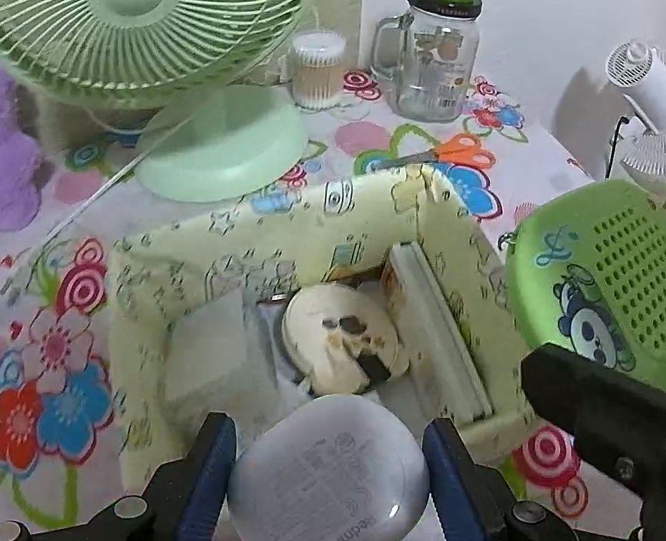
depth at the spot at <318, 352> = 0.249 metres
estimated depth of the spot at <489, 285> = 0.219 metres
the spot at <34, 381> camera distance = 0.268 metres
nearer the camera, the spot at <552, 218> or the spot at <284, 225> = the spot at <552, 218>
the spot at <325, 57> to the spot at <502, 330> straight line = 0.329 metres
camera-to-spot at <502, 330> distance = 0.213 metres
